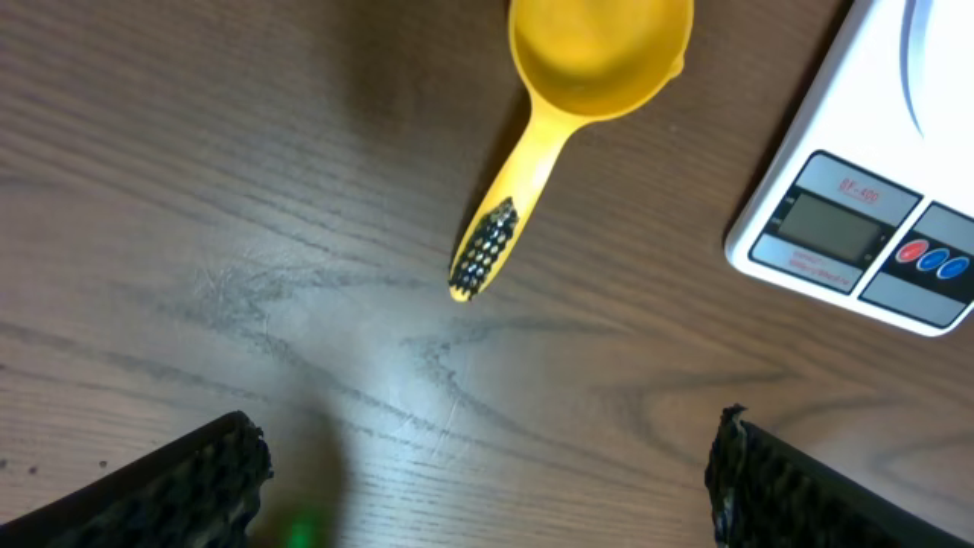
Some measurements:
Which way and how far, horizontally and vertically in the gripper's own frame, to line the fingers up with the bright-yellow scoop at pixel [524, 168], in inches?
Right: 0.5 inches and up: 1.0 inches.
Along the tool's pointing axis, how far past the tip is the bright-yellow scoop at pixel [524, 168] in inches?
4.7 inches.
